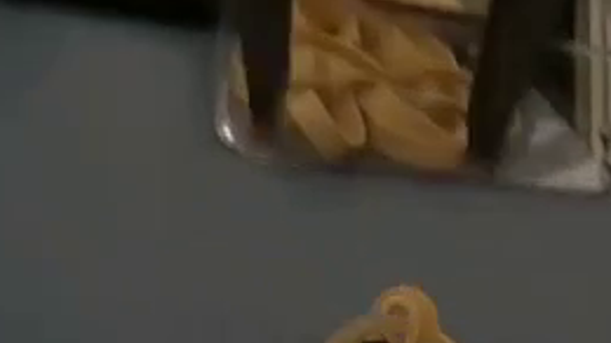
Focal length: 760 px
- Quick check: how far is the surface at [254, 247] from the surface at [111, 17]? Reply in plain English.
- Around 227 mm.
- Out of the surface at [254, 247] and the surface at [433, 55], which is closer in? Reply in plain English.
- The surface at [254, 247] is closer to the camera.
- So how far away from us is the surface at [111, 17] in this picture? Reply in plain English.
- The surface at [111, 17] sits about 478 mm away.
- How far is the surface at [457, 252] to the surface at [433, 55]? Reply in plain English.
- Somewhere around 170 mm.
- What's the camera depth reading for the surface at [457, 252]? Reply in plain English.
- Estimated at 341 mm.
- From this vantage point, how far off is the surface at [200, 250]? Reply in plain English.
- Roughly 305 mm.
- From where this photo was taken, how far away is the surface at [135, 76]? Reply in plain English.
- I'd estimate 421 mm.
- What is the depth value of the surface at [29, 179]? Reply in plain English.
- 321 mm, roughly.
